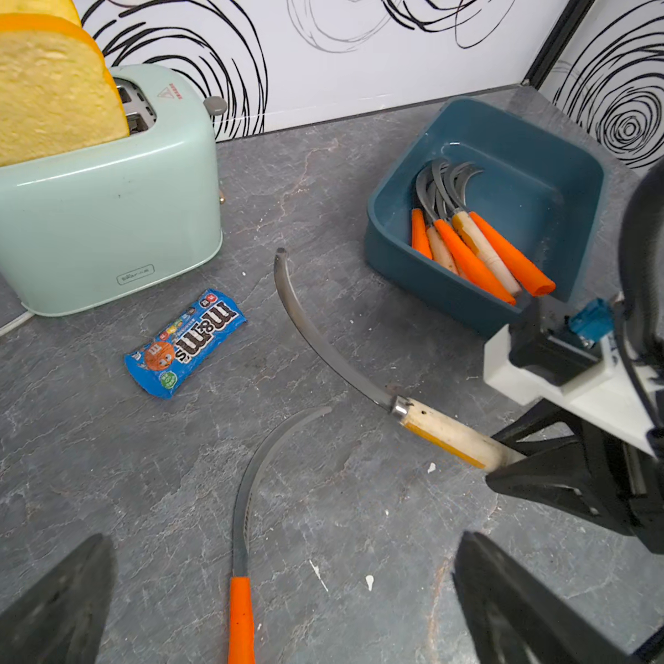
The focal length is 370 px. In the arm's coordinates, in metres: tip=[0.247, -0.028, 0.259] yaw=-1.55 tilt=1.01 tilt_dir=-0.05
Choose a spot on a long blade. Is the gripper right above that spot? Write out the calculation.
Long blade: pixel (255, 468)
Where the gripper would land: (252, 564)
Offset right in the image ≈ 0.001 m
Offset up in the image ≈ 0.073 m
Image right, in the arm's axes = (cos(yaw), sin(yaw)) = (cos(-1.55), sin(-1.55)) = (0.021, -1.000)
Image up, in the arm's axes = (-sin(yaw), cos(yaw)) = (1.000, 0.021)
Move = offset right × image right + offset up × image up = 0.001 × (0.021, -1.000) + 0.073 × (1.000, 0.021) = (0.073, 0.001) m
Goal = tip + move = (0.247, -0.028) + (0.073, 0.001) = (0.320, -0.027) m
Distance to move = √(0.073² + 0.001²) = 0.073 m
Lined up (within 0.02 m)? 0.073 ≥ 0.02, so no
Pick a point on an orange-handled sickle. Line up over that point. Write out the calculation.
Orange-handled sickle: pixel (492, 286)
Where the gripper would land: (252, 564)
Offset right in the image ≈ 0.262 m
Offset up in the image ≈ 0.257 m
Image right, in the arm's axes = (cos(yaw), sin(yaw)) = (cos(-1.55), sin(-1.55)) = (0.021, -1.000)
Image up, in the arm's axes = (-sin(yaw), cos(yaw)) = (1.000, 0.021)
Move = offset right × image right + offset up × image up = 0.262 × (0.021, -1.000) + 0.257 × (1.000, 0.021) = (0.263, -0.257) m
Goal = tip + move = (0.247, -0.028) + (0.263, -0.257) = (0.510, -0.285) m
Distance to move = √(0.263² + (-0.257)²) = 0.368 m
Lined up already (within 0.02 m)? 0.368 ≥ 0.02, so no
